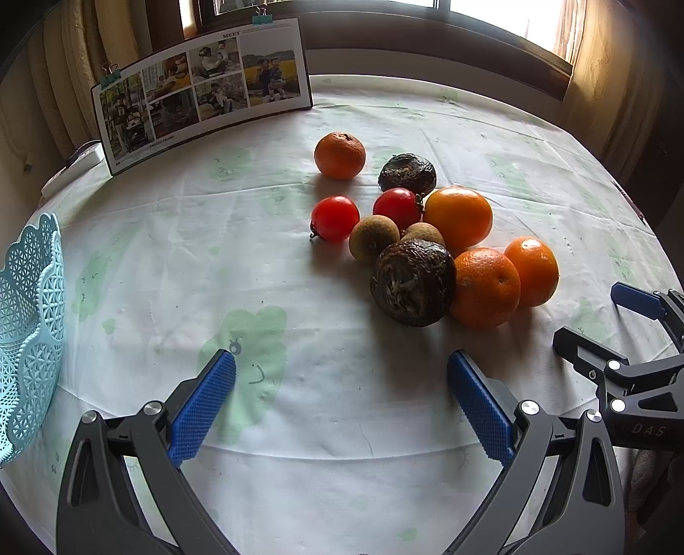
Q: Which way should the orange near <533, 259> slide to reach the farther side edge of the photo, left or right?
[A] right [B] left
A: B
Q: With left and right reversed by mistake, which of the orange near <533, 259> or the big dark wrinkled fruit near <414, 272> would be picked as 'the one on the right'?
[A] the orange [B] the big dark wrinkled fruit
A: B
